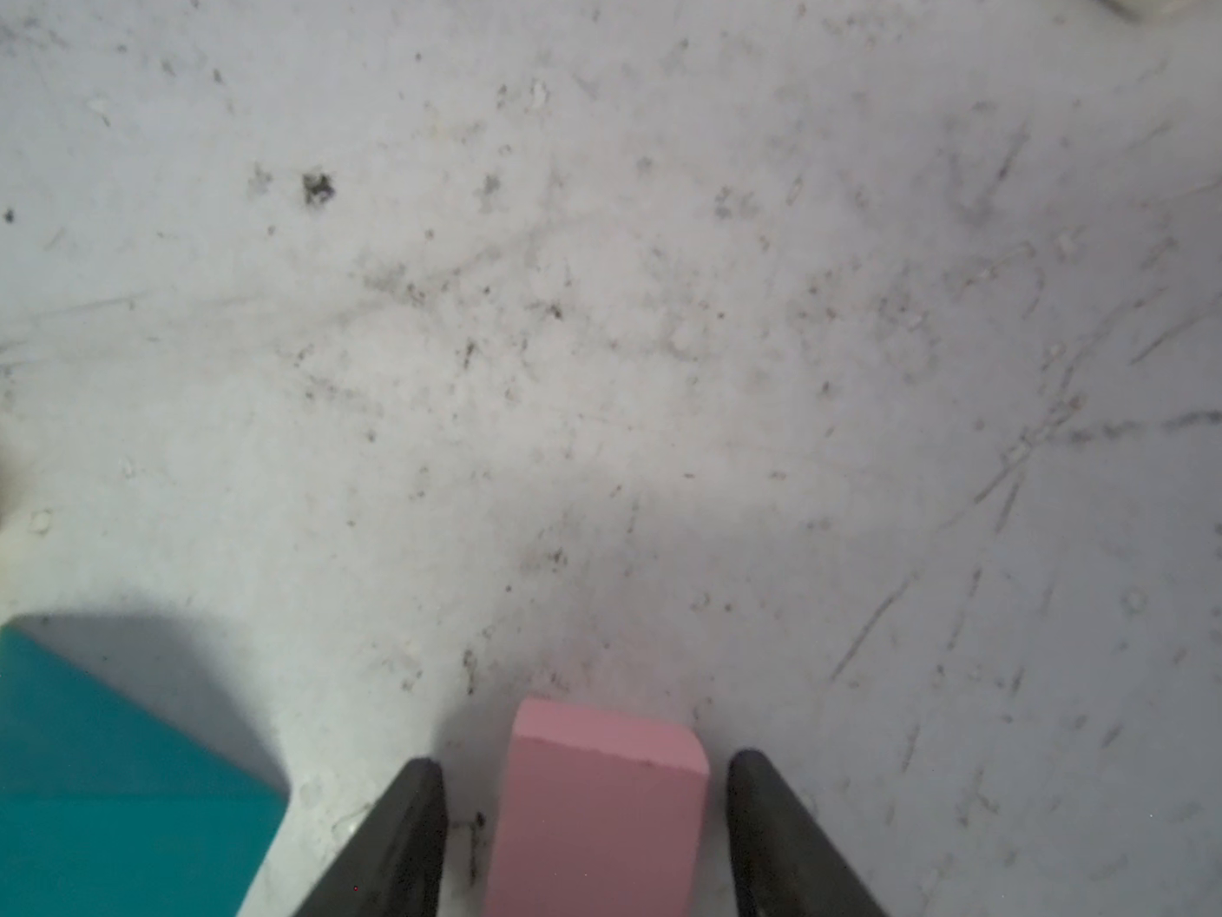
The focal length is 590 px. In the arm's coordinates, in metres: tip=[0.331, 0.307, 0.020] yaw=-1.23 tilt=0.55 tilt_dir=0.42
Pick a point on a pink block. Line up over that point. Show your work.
Pink block: pixel (595, 847)
Where the gripper would land: (574, 784)
Error right in the picture ≈ 0.003 m
Error up in the picture ≈ -0.004 m
Picture right, in the arm's axes = (cos(yaw), sin(yaw)) = (cos(-1.23), sin(-1.23)) = (0.334, -0.942)
Picture up, in the arm's axes = (-sin(yaw), cos(yaw)) = (0.942, 0.334)
Move = error right × picture right + error up × picture up = 0.003 × (0.334, -0.942) + (-0.004) × (0.942, 0.334) = (-0.003, -0.004) m
Goal = tip + move = (0.331, 0.307) + (-0.003, -0.004) = (0.328, 0.303) m
Distance to move = √((-0.003)² + (-0.004)²) = 0.005 m
Already lined up (within 0.02 m)? 0.005 < 0.02, so yes
